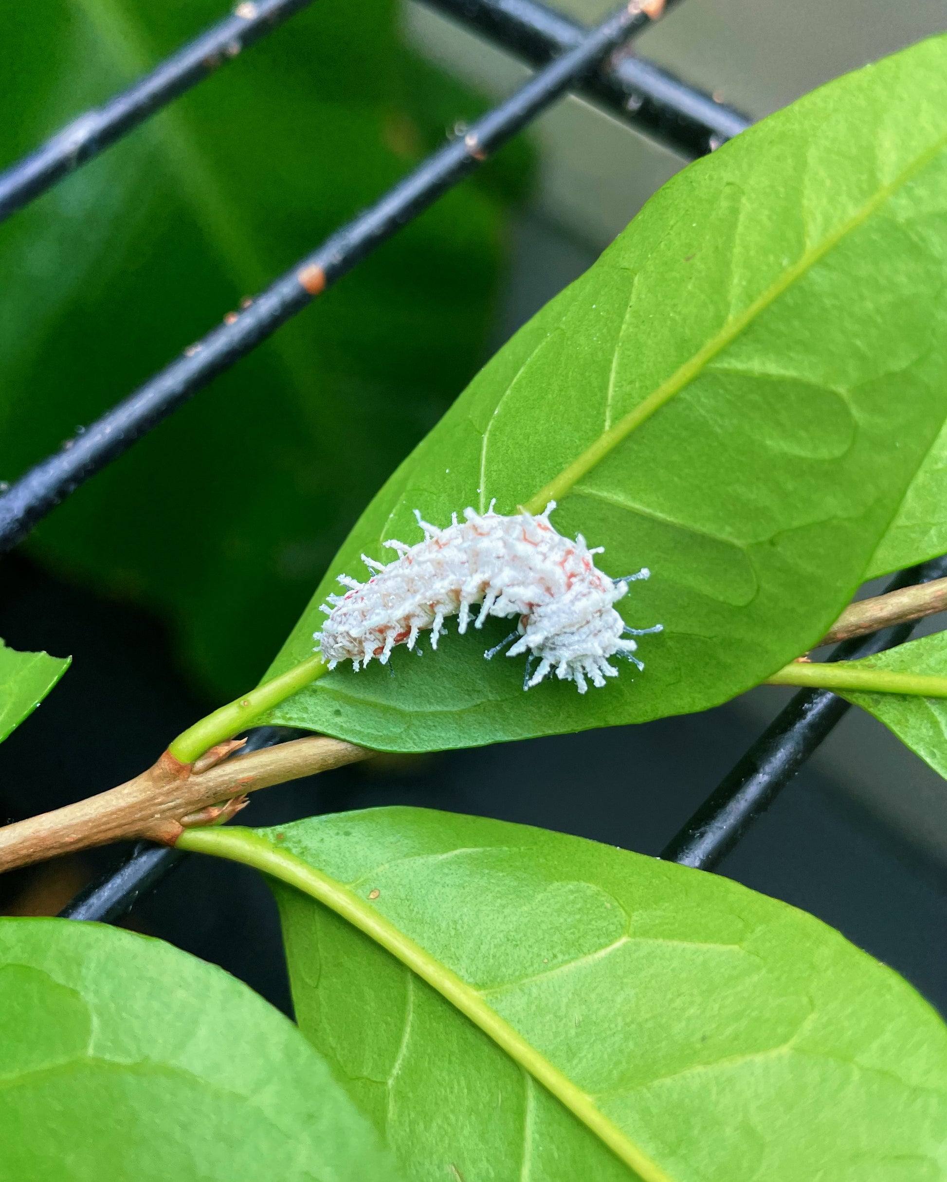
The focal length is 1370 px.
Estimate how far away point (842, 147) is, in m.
0.090
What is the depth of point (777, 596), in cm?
9.5
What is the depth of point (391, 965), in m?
0.101
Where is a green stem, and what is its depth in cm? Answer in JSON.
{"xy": [244, 711], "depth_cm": 10.7}
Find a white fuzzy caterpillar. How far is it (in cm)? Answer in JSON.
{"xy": [499, 589], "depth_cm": 11.9}
